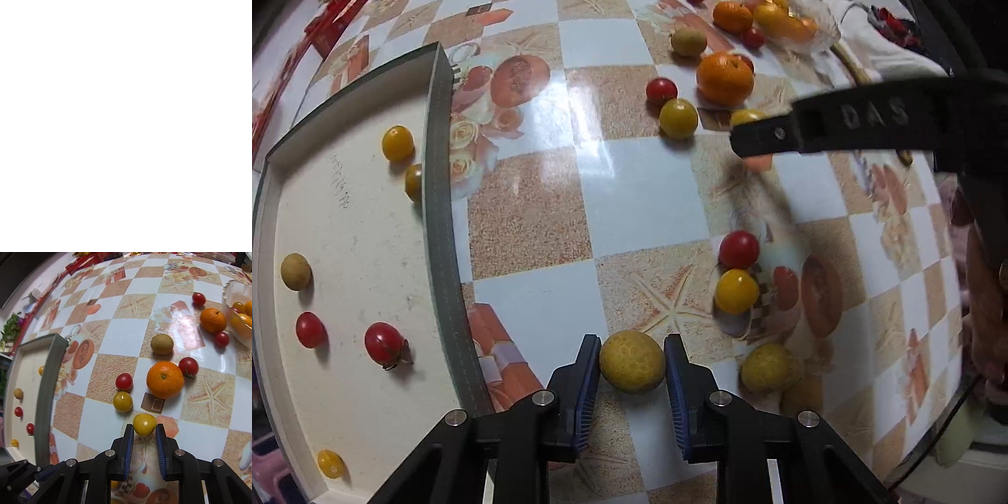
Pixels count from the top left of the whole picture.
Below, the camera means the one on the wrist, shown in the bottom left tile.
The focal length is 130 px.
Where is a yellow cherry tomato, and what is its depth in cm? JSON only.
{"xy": [144, 423], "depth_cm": 11.6}
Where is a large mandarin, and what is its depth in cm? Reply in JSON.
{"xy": [165, 379], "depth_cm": 11.9}
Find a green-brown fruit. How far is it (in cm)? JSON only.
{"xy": [162, 344], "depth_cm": 13.5}
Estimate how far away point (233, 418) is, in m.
0.125
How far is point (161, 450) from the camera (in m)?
0.085
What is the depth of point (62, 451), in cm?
16.8
